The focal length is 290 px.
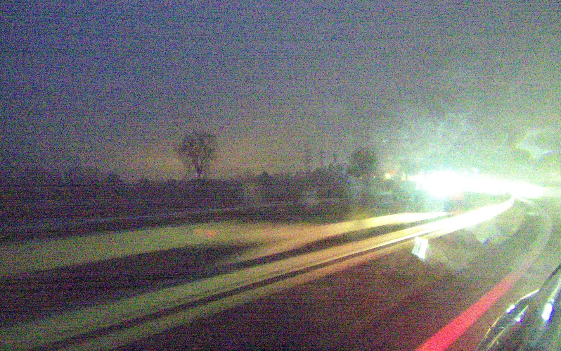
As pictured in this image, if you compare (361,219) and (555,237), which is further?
(361,219)

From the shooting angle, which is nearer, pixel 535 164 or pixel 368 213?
pixel 368 213

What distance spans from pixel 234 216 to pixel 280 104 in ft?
22.2

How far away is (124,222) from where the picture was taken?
698 centimetres

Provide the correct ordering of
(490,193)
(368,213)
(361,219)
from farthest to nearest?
(490,193), (368,213), (361,219)

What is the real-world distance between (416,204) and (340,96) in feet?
44.0

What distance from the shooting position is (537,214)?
12.2 m

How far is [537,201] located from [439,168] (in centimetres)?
6605

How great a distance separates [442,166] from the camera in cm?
7772

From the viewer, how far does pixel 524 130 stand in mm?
77068

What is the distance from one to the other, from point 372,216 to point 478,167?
3372 inches

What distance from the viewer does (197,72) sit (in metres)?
1.49

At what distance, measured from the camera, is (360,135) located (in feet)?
7.97

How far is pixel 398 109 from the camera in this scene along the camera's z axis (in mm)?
2400

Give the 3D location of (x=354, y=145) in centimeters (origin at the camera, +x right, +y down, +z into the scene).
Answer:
(73, -24, 273)

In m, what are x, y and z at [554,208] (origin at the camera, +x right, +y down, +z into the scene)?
(13.66, 1.74, 14.24)

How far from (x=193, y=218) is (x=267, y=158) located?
5990 mm

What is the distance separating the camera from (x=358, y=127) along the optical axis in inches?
97.2

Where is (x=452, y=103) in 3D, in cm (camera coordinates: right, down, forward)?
(152, -58, 252)

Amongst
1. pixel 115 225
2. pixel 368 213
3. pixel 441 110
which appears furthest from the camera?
pixel 368 213

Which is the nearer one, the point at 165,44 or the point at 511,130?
the point at 165,44

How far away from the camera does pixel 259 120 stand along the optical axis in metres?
2.24

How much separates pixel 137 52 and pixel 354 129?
1.93m
